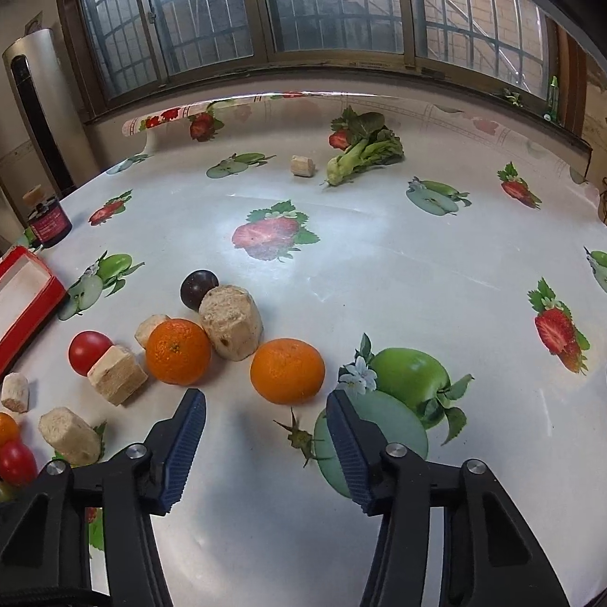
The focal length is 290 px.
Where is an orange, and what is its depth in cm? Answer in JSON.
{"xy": [287, 370], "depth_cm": 12.9}
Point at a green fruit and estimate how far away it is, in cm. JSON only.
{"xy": [412, 376], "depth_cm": 14.5}
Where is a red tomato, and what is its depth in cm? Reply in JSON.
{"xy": [88, 346], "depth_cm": 15.8}
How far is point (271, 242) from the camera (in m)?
0.233
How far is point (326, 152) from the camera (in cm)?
35.0
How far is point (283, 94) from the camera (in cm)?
31.1
